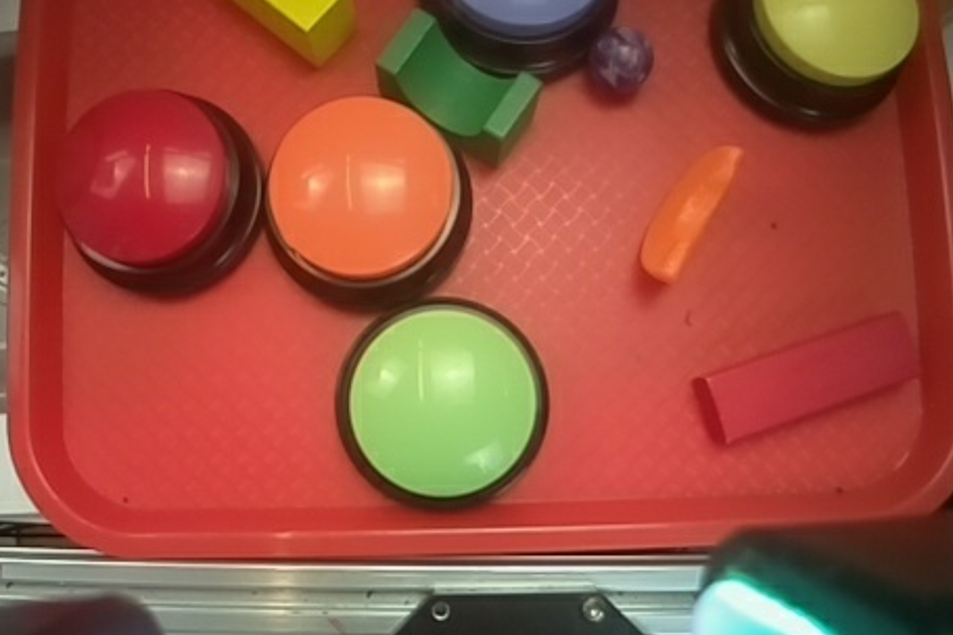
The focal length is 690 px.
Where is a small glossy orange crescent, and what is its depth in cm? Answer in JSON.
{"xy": [688, 209], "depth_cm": 27.7}
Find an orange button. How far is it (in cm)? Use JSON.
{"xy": [364, 191], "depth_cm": 26.4}
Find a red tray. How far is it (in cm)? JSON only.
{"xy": [230, 489], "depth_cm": 29.1}
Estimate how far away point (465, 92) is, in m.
0.290
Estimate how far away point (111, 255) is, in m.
0.272
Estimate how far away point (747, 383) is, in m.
0.284
